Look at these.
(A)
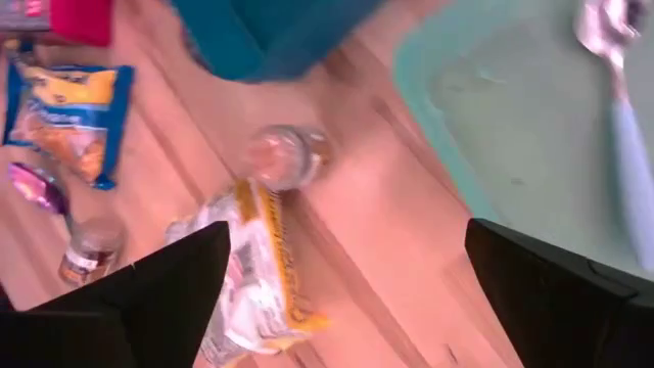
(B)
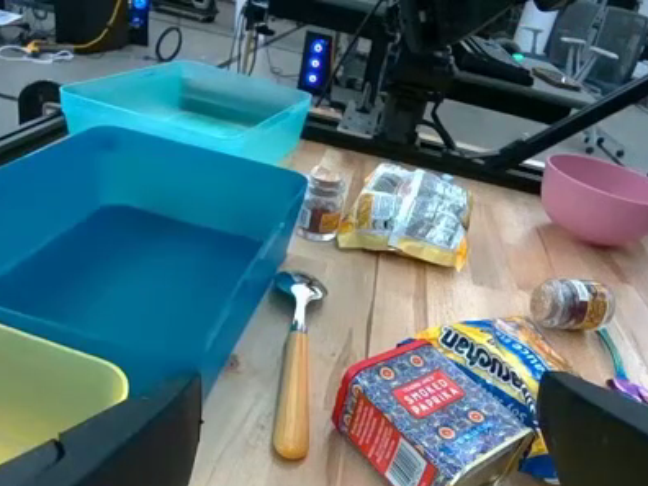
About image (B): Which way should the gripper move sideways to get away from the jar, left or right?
left
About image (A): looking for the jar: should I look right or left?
left
